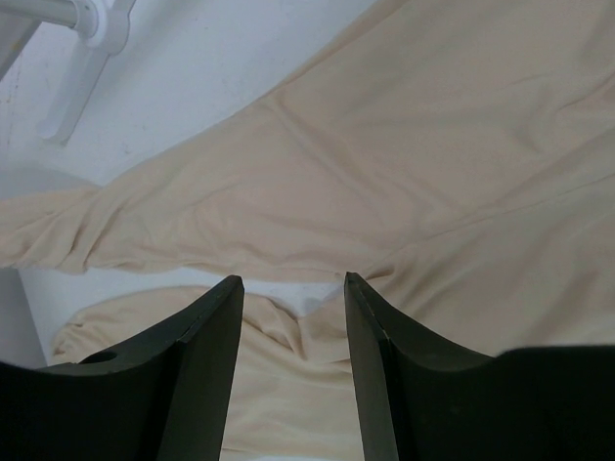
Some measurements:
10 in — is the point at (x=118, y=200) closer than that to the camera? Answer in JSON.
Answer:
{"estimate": false}
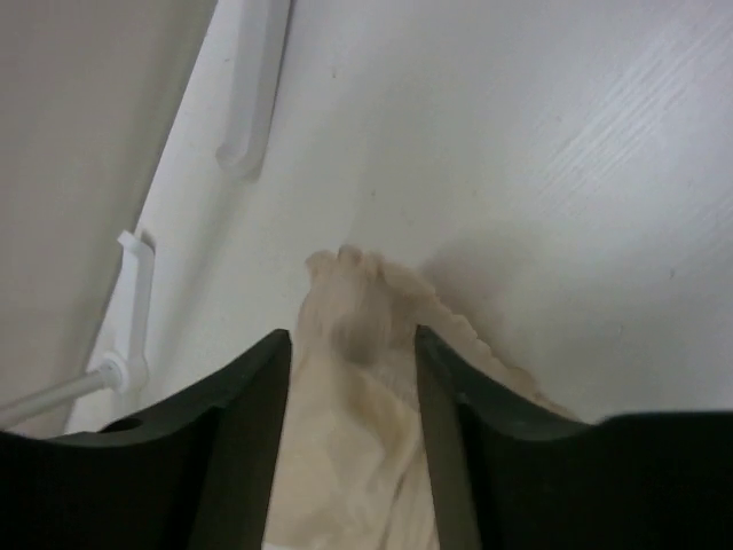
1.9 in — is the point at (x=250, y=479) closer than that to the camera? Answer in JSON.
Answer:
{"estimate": false}
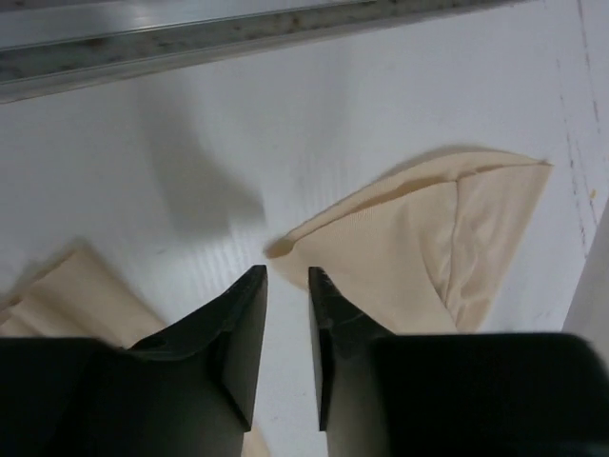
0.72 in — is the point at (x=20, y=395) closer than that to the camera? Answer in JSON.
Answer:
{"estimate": false}
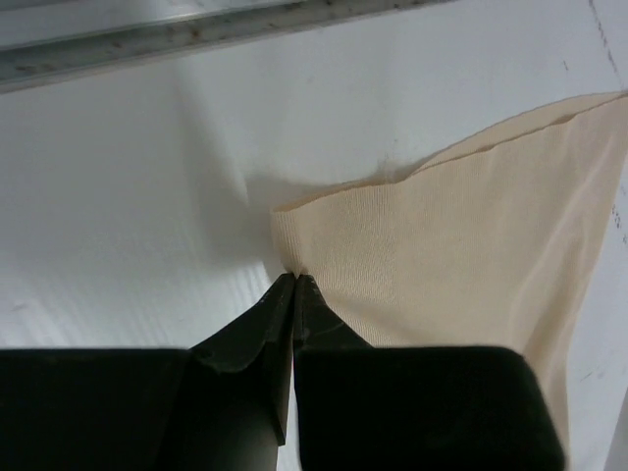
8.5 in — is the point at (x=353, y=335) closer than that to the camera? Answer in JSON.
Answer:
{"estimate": true}
